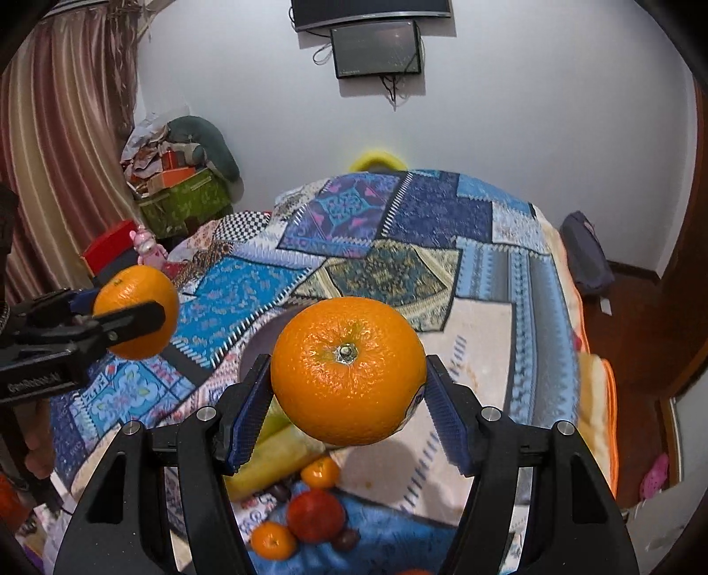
Which lies at the greater depth: the pale grey-green stem scar seen at (347,353) or the small orange mandarin seen at (320,472)? Tell me briefly.
The farther one is the small orange mandarin.

Depth estimate for the red tomato seen at (315,515), please. Report lengths in centimeters. Tell me briefly.
Approximately 15.9 centimetres.

What's the distance to pixel (166,197) from the camera position? Report lengths in centimeters. Tell me briefly.
That's 121.2 centimetres.

Is pixel (576,315) or is pixel (356,491) the farther one from the camera? Tell me briefly.
My answer is pixel (576,315).

In this picture, how far from the camera is pixel (467,130)? Report lengths in centimeters. Tell me briefly.
105.2 centimetres, roughly.

More than 60 centimetres between the camera and pixel (459,381)?
no

